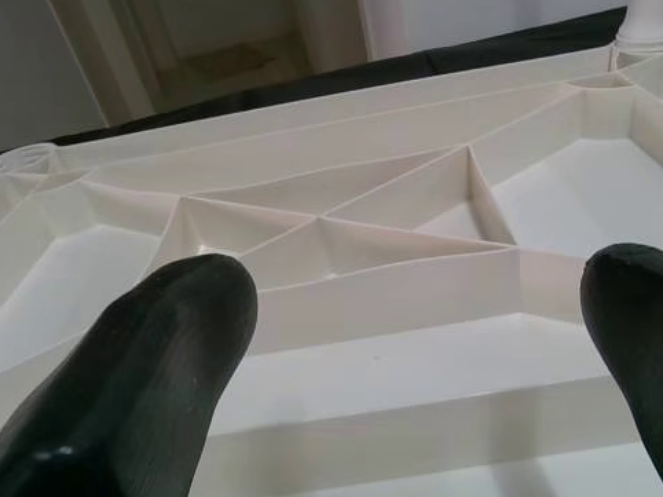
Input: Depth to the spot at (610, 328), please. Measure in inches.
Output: 3.5 in
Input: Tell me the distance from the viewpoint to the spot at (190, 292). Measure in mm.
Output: 84 mm
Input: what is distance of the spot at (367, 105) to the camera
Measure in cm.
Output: 35.5 cm
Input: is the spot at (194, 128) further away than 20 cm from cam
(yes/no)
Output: yes
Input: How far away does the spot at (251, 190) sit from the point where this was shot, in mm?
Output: 301 mm
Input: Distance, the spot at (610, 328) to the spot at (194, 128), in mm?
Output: 325 mm
